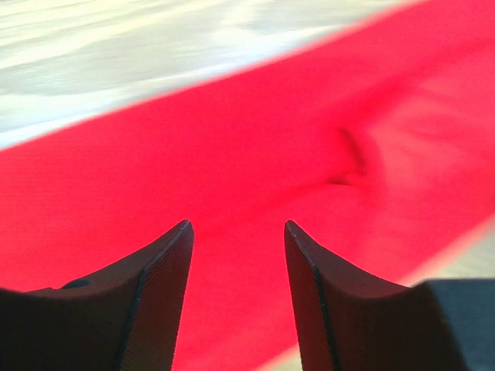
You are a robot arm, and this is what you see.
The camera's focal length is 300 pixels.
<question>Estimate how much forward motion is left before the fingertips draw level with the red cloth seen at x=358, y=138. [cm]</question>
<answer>10.7 cm.</answer>
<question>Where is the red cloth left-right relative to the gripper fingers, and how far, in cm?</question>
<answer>9.5 cm right.</answer>
